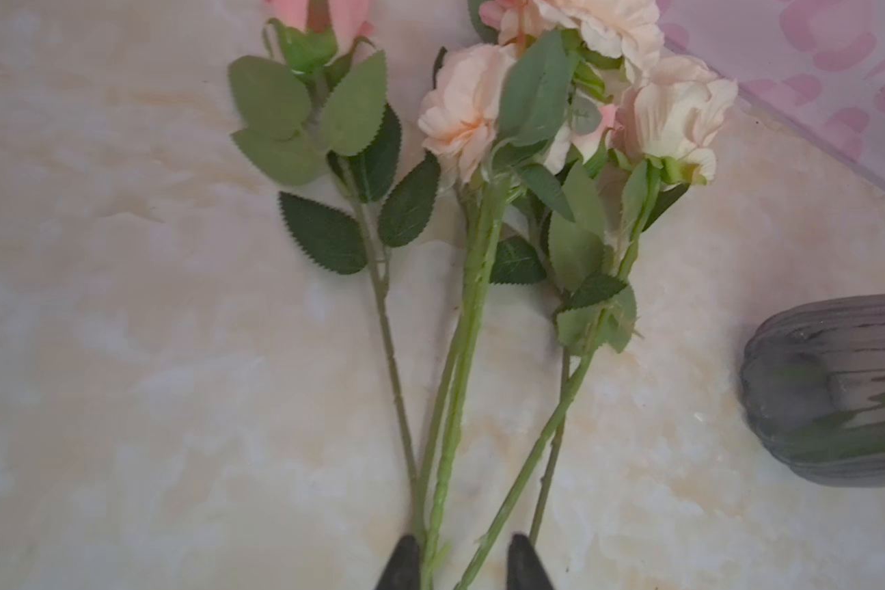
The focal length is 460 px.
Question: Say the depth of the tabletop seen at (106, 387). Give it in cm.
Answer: Maybe 19.4 cm.

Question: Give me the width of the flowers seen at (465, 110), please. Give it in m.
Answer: Maybe 0.037 m.

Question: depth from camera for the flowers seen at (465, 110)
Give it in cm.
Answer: About 21.3 cm from the camera.

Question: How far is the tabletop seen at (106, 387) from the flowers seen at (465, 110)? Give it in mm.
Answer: About 192 mm, straight-line.

